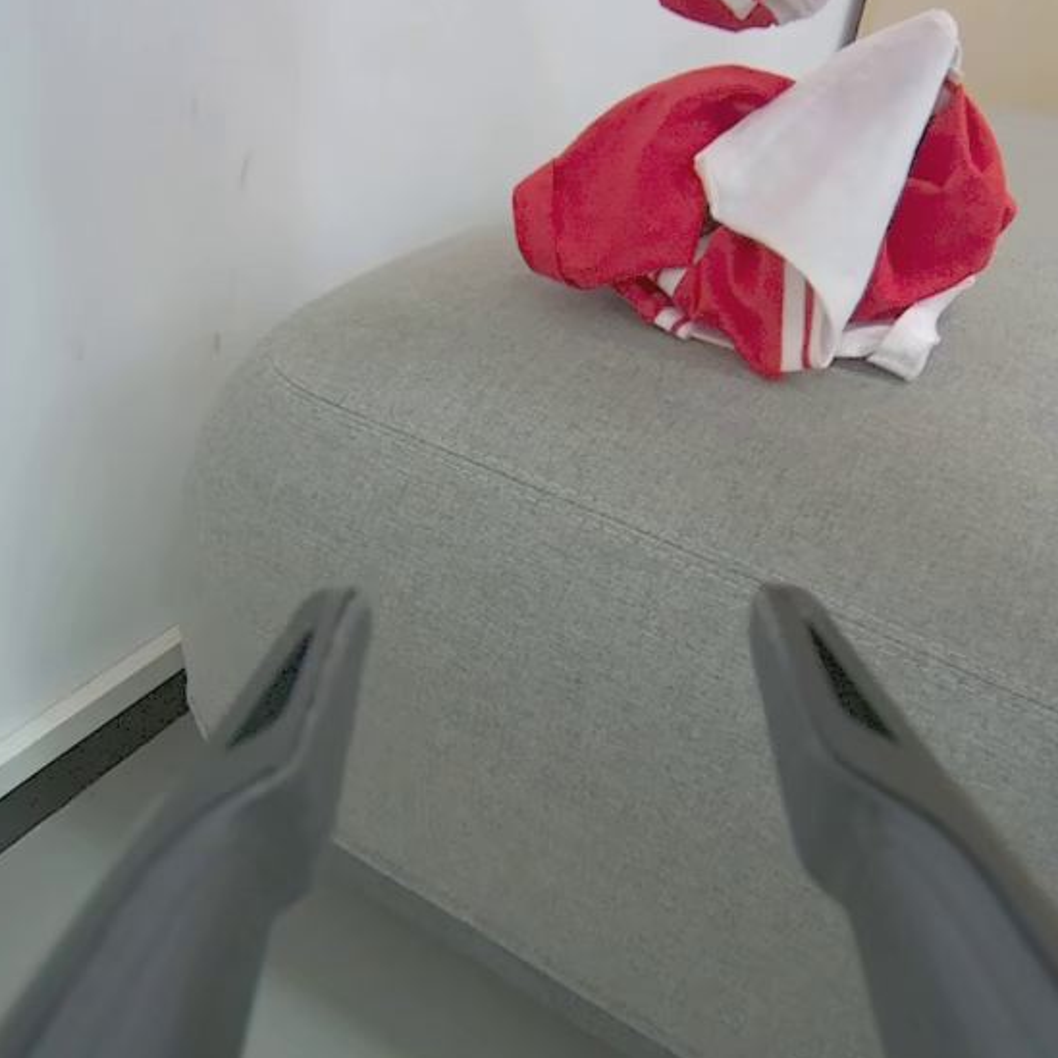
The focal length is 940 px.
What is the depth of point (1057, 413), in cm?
37.1
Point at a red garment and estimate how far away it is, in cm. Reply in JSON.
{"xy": [615, 226], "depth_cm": 38.6}
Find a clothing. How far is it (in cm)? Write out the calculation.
Location: (777, 207)
Opposite edges: (567, 283), (1002, 174)
Size in pixels = sqrt((1002 - 567)^2 + (283 - 174)^2) = 448 px
Physical size ≈ 17.5 cm
Distance from the camera = focal length * physical size / size in pixels = 940 * 17.5 / 448 = 36.7 cm
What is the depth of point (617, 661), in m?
0.333
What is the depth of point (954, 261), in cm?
37.4
